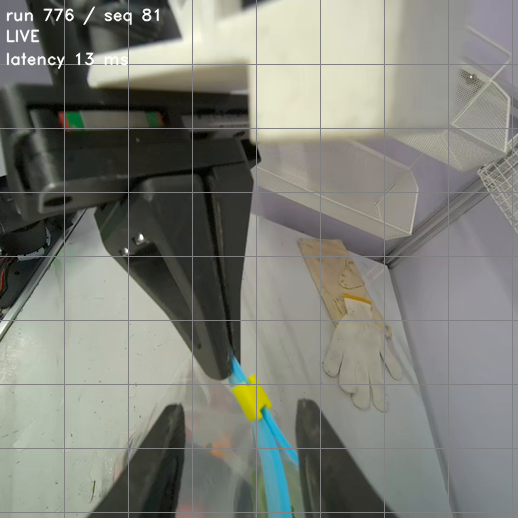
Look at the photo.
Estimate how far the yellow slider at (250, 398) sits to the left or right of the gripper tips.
0.006 m to the right

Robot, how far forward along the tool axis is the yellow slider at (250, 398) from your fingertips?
0.017 m

